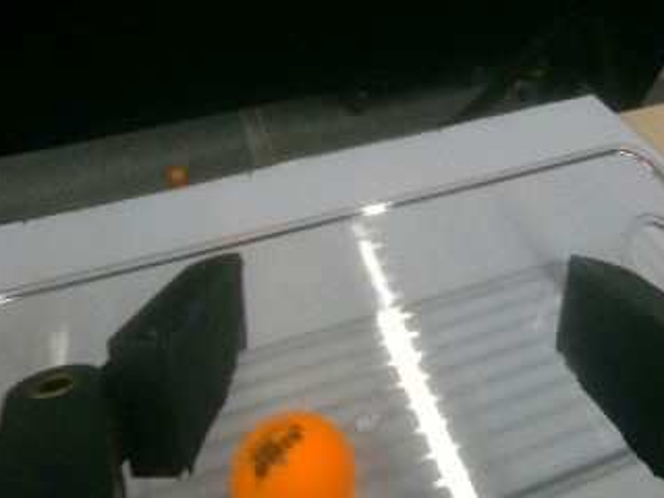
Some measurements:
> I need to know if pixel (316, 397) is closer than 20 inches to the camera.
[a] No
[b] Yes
b
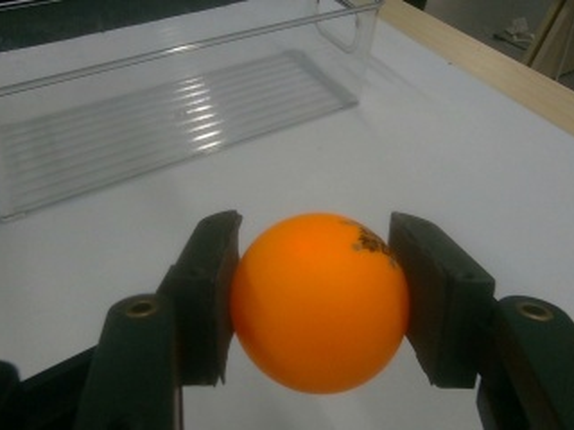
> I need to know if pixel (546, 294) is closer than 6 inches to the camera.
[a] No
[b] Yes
a
